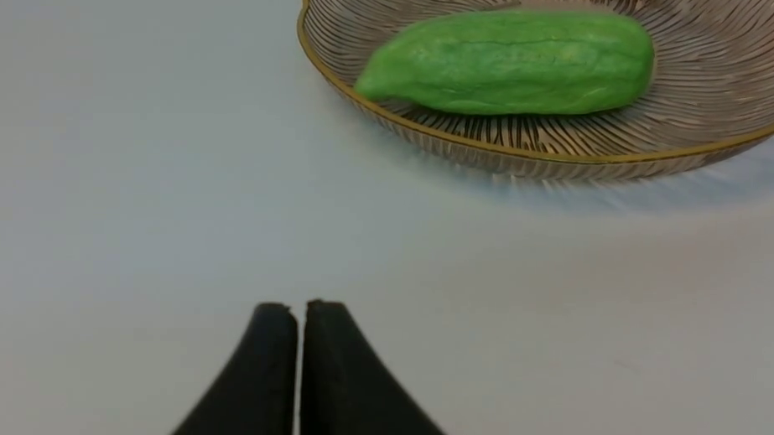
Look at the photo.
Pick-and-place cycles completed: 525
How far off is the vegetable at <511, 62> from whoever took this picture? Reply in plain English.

Seen from the camera, the vegetable at <511, 62> lies at a depth of 31.5 centimetres.

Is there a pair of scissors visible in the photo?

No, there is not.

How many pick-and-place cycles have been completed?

525 cycles

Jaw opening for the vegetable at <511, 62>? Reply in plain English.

Measured across, the vegetable at <511, 62> comes to 4.7 centimetres.

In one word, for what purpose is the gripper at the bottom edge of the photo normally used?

Grasping

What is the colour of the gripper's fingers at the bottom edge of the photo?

The gripper's fingers are black.

